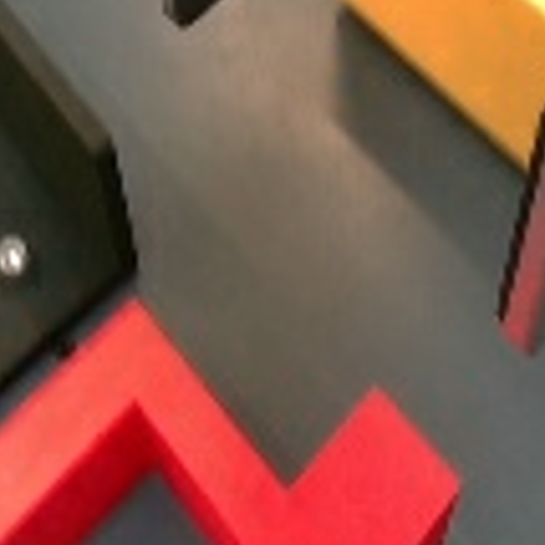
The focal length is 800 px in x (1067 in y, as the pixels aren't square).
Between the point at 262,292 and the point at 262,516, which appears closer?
the point at 262,516

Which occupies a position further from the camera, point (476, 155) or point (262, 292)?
point (476, 155)

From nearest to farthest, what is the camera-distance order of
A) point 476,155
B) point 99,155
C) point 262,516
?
point 262,516, point 99,155, point 476,155

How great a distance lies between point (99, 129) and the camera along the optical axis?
0.233 meters

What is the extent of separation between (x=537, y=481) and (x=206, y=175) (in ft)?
0.451

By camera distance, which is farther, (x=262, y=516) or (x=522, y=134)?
(x=522, y=134)

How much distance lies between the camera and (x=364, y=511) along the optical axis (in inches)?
7.80

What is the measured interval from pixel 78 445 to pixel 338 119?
140mm

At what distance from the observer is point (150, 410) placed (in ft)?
0.699

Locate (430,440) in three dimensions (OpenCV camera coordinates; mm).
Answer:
(48, 38, 239)

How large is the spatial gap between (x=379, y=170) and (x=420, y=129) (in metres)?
0.022

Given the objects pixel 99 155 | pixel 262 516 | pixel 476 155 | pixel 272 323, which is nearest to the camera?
pixel 262 516

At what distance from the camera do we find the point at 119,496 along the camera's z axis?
0.232 m

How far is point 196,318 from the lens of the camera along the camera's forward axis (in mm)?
261

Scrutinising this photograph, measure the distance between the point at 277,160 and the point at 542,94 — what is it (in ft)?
0.307

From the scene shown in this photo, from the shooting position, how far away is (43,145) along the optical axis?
0.264m

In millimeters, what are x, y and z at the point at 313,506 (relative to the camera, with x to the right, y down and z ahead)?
(10, 44, 199)

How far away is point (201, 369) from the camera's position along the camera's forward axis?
0.828 feet

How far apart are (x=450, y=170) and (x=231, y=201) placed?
79 millimetres

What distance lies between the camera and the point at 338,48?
0.315 metres

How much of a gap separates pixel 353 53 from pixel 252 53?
40mm

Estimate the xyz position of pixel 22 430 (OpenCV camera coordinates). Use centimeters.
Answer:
(-6.5, 3.1, 21.1)

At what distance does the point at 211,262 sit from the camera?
271mm
